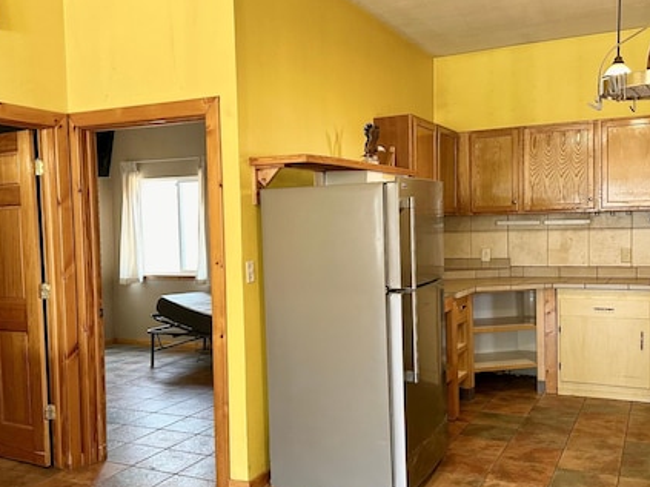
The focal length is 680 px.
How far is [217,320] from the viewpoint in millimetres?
3464

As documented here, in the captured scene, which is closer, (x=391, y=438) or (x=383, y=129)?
(x=391, y=438)

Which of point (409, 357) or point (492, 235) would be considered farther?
point (492, 235)

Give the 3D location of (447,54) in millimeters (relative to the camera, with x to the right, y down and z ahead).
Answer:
(1081, -1662, 6101)

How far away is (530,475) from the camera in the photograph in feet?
12.1

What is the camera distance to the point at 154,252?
8072 millimetres

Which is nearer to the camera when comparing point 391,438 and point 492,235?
point 391,438

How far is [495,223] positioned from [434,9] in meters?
2.00

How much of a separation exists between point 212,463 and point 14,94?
2.30 m

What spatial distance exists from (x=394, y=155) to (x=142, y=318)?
14.5ft

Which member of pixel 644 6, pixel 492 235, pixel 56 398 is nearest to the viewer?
pixel 56 398

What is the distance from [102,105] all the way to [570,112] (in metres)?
3.80

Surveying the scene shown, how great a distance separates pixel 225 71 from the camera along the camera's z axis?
3.39 m

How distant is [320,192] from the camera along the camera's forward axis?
3320 mm

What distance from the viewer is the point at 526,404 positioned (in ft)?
16.5

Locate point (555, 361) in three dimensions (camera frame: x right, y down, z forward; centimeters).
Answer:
(177, 91, 528)

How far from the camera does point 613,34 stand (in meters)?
5.54

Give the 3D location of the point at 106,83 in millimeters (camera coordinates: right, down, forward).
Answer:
(-1181, -863, 3698)

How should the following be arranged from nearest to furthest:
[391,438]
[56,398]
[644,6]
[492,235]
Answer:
[391,438]
[56,398]
[644,6]
[492,235]

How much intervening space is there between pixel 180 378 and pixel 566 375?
3.37 m

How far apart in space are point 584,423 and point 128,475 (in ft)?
9.65

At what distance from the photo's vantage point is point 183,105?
347cm

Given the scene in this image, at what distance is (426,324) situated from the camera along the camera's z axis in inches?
139
